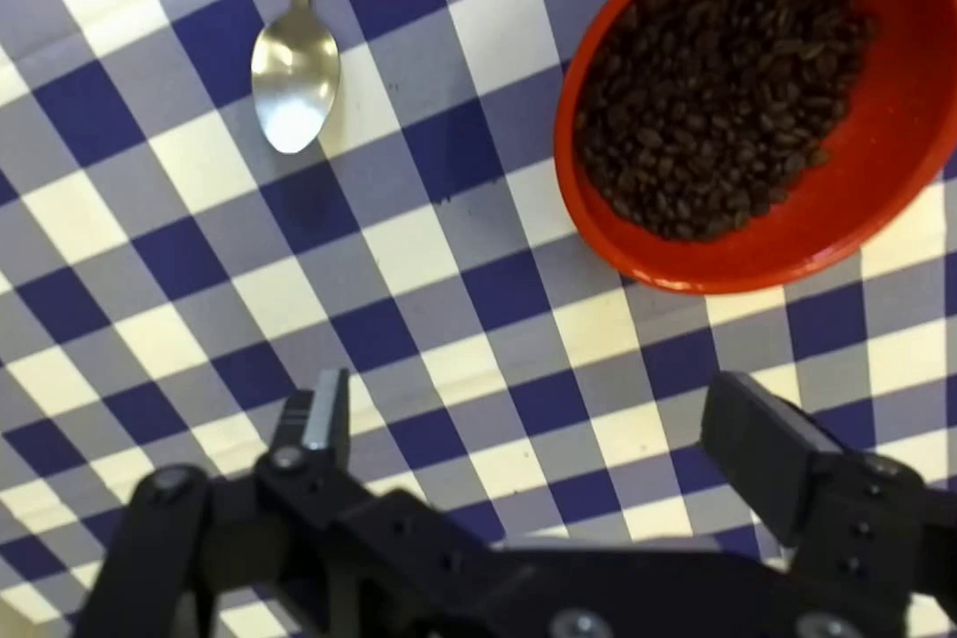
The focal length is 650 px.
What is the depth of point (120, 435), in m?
0.44
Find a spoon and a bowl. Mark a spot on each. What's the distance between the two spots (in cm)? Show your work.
Spoon: at (297, 50), depth ≈ 30.3 cm
Bowl: at (891, 144), depth ≈ 29.1 cm
Gap in the image plane ≈ 27.2 cm
Depth gap = 30.3 - 29.1 = 1.2 cm
Total distance = √(gap in the image plane² + depth gap²) = √(27.2² + 1.2²) = 27.2 cm
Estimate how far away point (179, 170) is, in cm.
34.2
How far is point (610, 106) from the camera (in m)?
0.29
